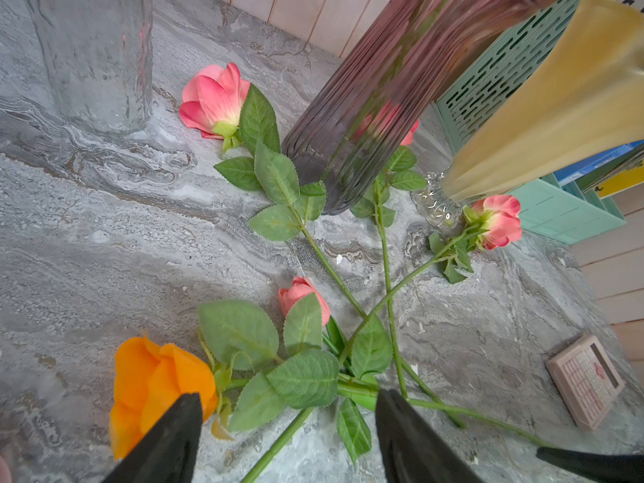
Prompt: Sweeping the pink rose located at (302,287) away from the orange rose located at (162,373) means moving it which way in the image, right or left?
Response: Right

Prompt: Is the list [the orange rose located at (162,373), the pink rose located at (302,287)] already sorted by image x from smallest to largest, with x growing rightward?
Response: Yes

